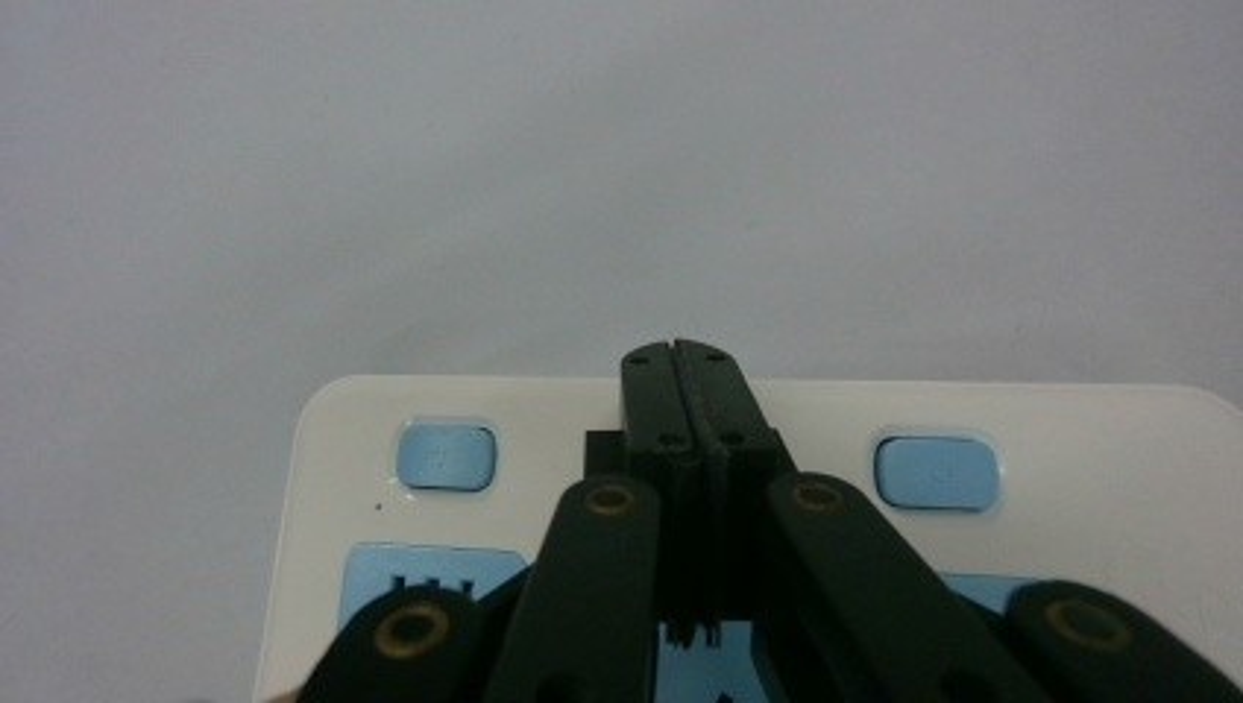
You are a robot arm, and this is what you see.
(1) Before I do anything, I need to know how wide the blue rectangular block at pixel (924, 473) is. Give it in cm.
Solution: 1.2 centimeters, roughly.
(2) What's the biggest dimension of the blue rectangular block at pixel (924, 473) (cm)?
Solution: 2.0 centimeters end to end.
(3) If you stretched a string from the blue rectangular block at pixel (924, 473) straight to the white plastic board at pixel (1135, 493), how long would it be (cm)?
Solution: About 3.4 centimeters apart.
